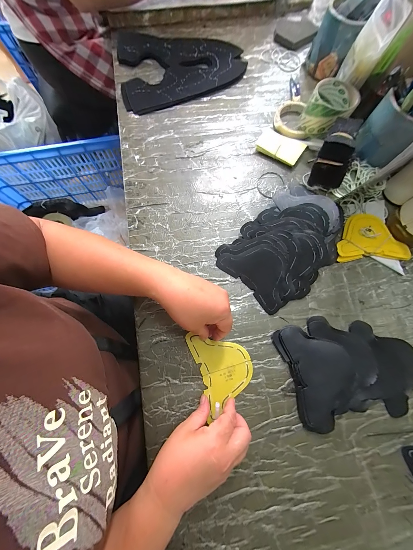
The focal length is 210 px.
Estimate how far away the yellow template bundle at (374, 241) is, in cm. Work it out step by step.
Edges: (336, 250), (408, 248)
Real span ≈ 13.8 cm
Span in pixels = √((408 − 336)² + (250 − 248)²) = 72 px
Depth = focal length × real span ÷ span in pixels = 210 × 13.8 ÷ 72 = 40.2 cm
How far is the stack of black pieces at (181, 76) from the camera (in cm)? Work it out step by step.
Edges: (118, 62), (247, 63)
Real span ≈ 31.8 cm
Span in pixels = √((247 − 118)² + (63 − 62)²) = 129 px
Depth = focal length × real span ÷ span in pixels = 210 × 31.8 ÷ 129 = 51.8 cm
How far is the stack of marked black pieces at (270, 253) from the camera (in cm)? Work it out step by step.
Edges: (245, 285), (335, 203)
Real span ≈ 21.6 cm
Span in pixels = √((335 − 245)² + (285 − 203)²) = 122 px
Depth = focal length × real span ÷ span in pixels = 210 × 21.6 ÷ 122 = 37.2 cm
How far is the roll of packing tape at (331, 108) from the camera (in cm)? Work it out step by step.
Edges: (341, 80), (310, 137)
Real span ≈ 13.3 cm
Span in pixels = √((341 − 310)² + (137 − 80)²) = 65 px
Depth = focal length × real span ÷ span in pixels = 210 × 13.3 ÷ 65 = 43.0 cm
